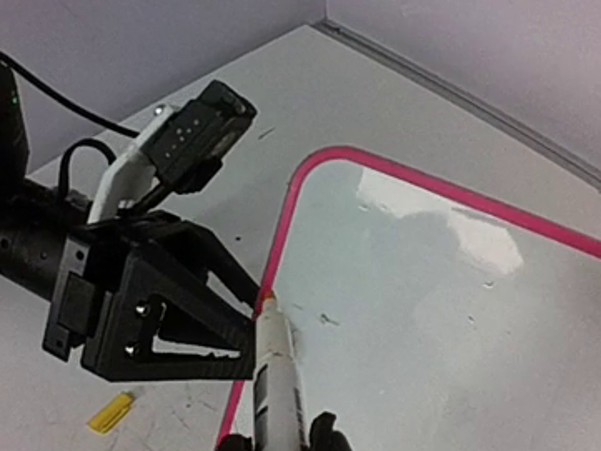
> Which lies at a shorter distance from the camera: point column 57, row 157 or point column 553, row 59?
point column 553, row 59
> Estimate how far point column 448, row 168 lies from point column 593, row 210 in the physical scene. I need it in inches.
6.1 inches
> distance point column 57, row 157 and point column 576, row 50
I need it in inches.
24.0 inches
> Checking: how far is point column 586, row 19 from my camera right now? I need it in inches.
18.9 inches
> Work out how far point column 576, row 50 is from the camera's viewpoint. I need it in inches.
20.1 inches
